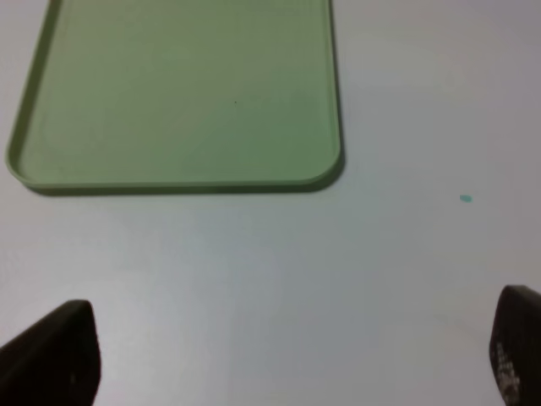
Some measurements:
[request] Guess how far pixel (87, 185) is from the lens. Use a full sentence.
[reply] The distance between the lens and pixel (87, 185) is 40.1 cm.
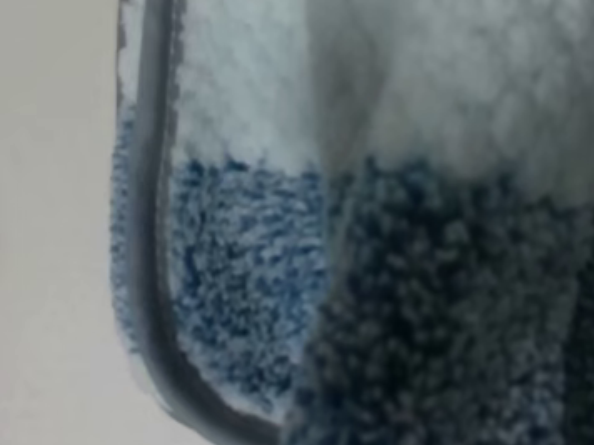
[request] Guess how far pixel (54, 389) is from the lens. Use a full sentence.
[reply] The distance between the lens and pixel (54, 389) is 22.9 cm.
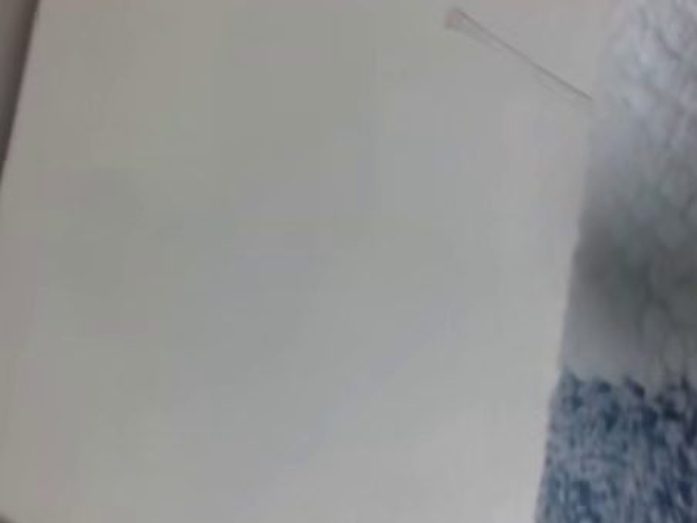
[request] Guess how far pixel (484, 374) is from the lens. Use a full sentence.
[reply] The distance between the lens and pixel (484, 374) is 25.2 cm.
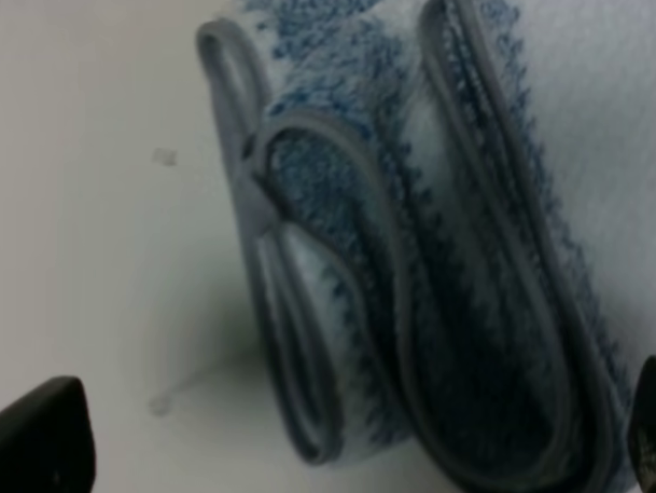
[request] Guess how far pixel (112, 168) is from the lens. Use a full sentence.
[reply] The distance between the lens and pixel (112, 168) is 22.3 cm.
